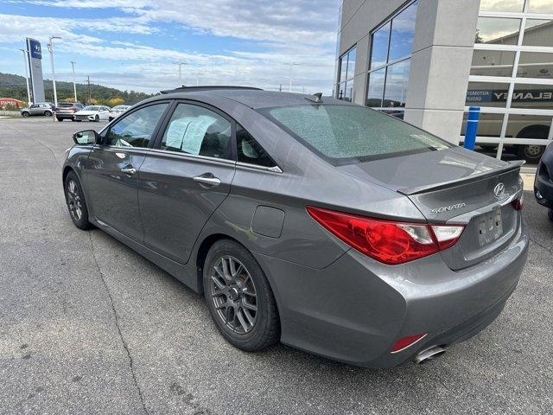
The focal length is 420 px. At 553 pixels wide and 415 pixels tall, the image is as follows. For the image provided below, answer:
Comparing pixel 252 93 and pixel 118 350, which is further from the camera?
pixel 252 93

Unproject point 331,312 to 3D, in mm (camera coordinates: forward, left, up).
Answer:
(2033, -269, -514)

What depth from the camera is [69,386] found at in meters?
2.29

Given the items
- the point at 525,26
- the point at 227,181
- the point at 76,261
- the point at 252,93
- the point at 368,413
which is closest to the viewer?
the point at 368,413

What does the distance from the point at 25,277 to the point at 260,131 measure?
260 centimetres

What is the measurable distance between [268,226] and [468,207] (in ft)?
3.33

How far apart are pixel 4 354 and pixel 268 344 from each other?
163 cm

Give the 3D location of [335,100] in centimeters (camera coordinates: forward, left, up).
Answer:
(338, -48, 87)

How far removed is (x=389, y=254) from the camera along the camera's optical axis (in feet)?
6.15

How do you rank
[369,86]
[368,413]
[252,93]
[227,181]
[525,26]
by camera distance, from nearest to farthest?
[368,413]
[227,181]
[252,93]
[525,26]
[369,86]

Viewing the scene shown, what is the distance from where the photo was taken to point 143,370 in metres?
2.44

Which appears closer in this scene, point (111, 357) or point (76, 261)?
point (111, 357)

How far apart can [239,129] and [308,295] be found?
1136 millimetres

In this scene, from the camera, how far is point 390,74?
1175cm

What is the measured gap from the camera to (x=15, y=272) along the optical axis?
3699 millimetres

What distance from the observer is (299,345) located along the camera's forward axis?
223 cm

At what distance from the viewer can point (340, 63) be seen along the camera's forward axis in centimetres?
2075

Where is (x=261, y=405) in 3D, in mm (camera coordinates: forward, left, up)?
(2180, 79, -1036)

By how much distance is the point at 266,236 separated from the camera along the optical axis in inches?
87.8

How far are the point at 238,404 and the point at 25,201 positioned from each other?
561cm

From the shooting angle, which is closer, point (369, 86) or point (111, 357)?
point (111, 357)

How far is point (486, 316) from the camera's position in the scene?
87.4 inches

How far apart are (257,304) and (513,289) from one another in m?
1.52
